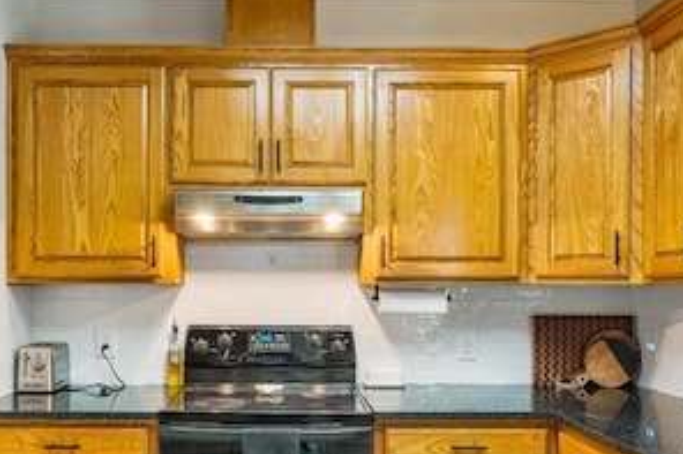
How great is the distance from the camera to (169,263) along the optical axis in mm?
3042

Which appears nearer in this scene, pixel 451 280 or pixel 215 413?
pixel 215 413

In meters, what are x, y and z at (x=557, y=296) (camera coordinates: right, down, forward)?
(0.95, 0.32, 3.45)

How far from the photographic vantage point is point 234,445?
2557mm

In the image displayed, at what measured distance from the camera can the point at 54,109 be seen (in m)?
2.99

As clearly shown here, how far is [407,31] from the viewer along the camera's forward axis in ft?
11.5

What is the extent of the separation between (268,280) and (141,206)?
65 centimetres

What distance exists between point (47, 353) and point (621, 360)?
2.41m

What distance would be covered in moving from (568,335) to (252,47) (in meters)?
1.83

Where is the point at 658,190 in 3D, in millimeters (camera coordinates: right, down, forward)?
(1073, -111, 2708)

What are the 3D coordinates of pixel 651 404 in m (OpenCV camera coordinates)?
(1.14, 0.67, 2.84)

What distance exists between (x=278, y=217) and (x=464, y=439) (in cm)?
107

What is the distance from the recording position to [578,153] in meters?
3.02

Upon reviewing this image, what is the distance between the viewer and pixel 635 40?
2896mm

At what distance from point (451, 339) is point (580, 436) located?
96cm

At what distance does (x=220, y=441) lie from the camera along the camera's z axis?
2556mm

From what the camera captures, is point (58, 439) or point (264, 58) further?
point (264, 58)

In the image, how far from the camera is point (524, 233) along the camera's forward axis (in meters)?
3.09

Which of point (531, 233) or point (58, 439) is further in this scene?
point (531, 233)

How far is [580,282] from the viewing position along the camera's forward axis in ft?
9.81

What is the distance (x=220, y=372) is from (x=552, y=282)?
140 centimetres
